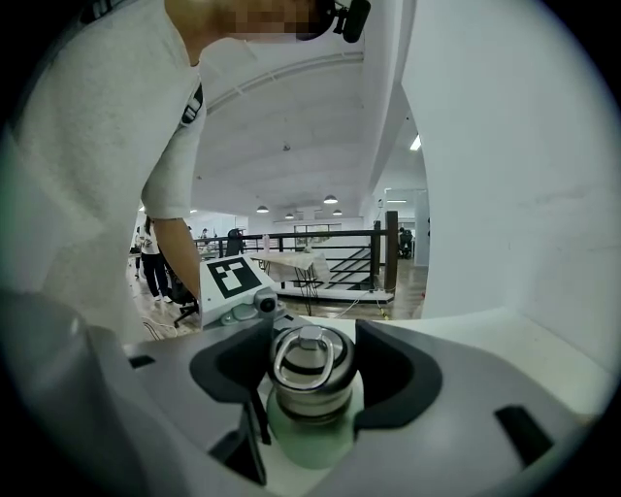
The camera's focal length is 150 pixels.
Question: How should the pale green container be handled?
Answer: Grip it gently and keep it level.

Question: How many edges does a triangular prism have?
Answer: A triangular prism has nine edges.

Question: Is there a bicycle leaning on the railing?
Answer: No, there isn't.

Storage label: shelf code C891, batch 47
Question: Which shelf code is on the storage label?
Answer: C891

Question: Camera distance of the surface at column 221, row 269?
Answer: 136 millimetres

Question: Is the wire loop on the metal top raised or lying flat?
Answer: The wire loop is lying against the metal top.

